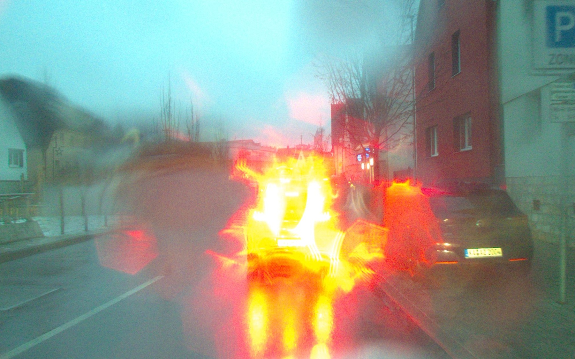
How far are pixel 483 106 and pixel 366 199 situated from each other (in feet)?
61.6

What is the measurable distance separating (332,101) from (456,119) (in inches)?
215

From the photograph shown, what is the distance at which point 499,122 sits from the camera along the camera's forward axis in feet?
49.2

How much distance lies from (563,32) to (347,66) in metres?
8.68

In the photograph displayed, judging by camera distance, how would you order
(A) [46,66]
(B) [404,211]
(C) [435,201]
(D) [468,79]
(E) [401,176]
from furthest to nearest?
(E) [401,176] → (A) [46,66] → (D) [468,79] → (B) [404,211] → (C) [435,201]

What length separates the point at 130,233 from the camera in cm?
1569

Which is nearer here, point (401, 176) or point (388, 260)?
point (388, 260)

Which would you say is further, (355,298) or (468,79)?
(468,79)

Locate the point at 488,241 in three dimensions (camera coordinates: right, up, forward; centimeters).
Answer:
(284, -84, 725)

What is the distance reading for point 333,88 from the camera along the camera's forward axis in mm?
14968

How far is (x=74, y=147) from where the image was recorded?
2125 inches

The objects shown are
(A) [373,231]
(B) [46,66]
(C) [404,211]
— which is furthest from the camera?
(B) [46,66]

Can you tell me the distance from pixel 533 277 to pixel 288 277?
4.03m

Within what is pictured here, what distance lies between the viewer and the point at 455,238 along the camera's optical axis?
24.0ft

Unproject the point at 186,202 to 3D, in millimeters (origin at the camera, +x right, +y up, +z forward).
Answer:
(-5509, -1232, 28297)

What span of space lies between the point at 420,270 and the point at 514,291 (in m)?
1.43

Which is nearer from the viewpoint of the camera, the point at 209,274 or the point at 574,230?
the point at 209,274

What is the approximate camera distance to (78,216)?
21900 mm

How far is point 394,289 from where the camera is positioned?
7.64m

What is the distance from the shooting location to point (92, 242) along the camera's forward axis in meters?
13.5

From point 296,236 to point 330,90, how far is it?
6.66 metres

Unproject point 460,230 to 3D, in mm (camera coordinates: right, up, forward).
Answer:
(2475, -704, 7347)

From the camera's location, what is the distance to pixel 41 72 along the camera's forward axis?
2345 cm
